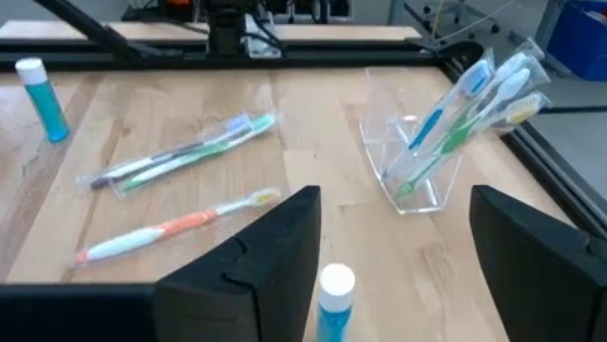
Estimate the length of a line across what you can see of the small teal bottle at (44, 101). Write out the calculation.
True span ≈ 9.4 cm
Edge pixels: (25, 58), (62, 139)
Span in pixels = √((62 − 25)² + (139 − 58)²) = 89 px
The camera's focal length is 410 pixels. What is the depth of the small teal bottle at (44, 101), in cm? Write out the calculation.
Depth = focal length × true span ÷ span in pixels = 410 × 9.4 ÷ 89 = 43.3 cm
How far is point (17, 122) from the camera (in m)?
0.48
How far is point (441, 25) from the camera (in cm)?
318.2
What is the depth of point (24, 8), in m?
2.59
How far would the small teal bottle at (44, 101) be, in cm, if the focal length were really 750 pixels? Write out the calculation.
Depth = focal length × true span ÷ span in pixels = 750 × 9.4 ÷ 89 = 79.2 cm
